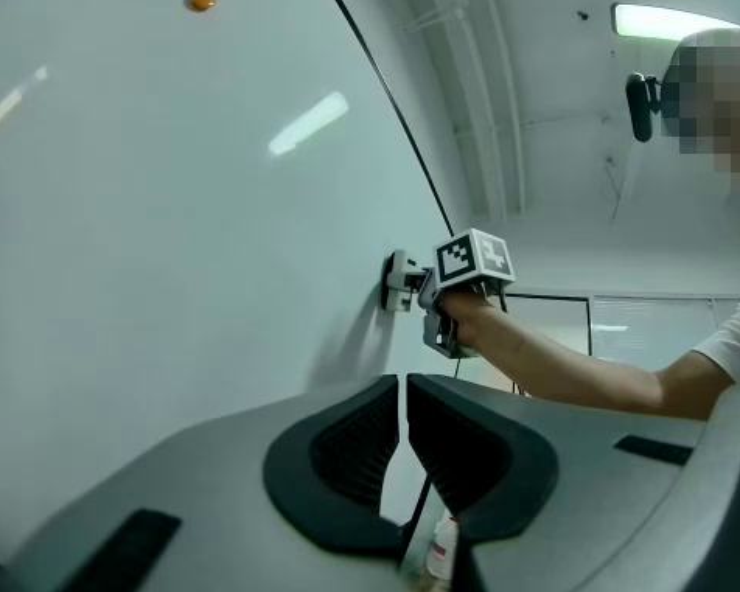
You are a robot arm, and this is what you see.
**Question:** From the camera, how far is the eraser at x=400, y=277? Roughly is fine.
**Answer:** 0.4 m

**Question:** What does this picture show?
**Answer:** A person with a cube-topped device on their hand is holding a grey and black object against a large, shiny white board, seen from above a gripper's black fingertips.

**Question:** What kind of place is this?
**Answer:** It is an indoor room with a white ceiling, a bright ceiling light and a large glossy white board.

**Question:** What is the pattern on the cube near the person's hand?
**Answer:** It has blocky black and white square markers on its faces.

